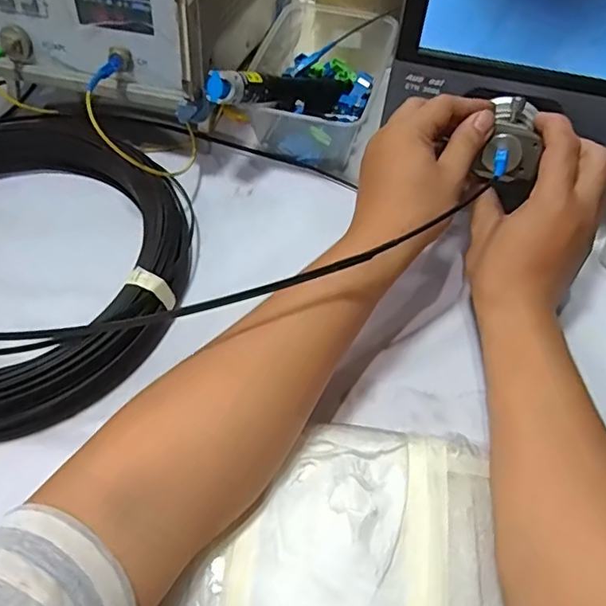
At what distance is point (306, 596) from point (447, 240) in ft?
1.04

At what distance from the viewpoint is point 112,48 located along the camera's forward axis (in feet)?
1.54

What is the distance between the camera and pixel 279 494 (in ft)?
1.08

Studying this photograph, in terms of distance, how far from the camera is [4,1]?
1.536 ft

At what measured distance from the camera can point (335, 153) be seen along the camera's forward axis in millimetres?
517

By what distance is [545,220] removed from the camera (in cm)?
37.1

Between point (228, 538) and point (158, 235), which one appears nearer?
point (228, 538)

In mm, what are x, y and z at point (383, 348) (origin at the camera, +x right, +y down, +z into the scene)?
(64, 36, 434)

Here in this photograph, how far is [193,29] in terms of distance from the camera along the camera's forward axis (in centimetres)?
42.8

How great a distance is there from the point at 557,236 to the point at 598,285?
0.389 ft

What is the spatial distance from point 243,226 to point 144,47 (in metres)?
0.18

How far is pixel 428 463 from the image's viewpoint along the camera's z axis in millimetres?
345

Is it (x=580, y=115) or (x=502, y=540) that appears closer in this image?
(x=502, y=540)

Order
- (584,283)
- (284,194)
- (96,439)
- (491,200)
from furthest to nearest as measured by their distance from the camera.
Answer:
(284,194)
(584,283)
(491,200)
(96,439)

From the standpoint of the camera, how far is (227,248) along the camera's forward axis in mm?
476

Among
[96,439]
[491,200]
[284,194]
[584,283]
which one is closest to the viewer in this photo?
[96,439]

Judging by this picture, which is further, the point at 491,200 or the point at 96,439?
the point at 491,200

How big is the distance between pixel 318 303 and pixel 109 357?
166 millimetres

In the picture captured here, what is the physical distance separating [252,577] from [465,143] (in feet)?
1.03

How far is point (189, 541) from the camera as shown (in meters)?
0.28

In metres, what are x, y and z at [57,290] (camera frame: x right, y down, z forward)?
(-0.221, -0.011, 0.477)

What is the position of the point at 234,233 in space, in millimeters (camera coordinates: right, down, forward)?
(-62, -63, 487)

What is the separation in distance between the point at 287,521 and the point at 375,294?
0.15 m
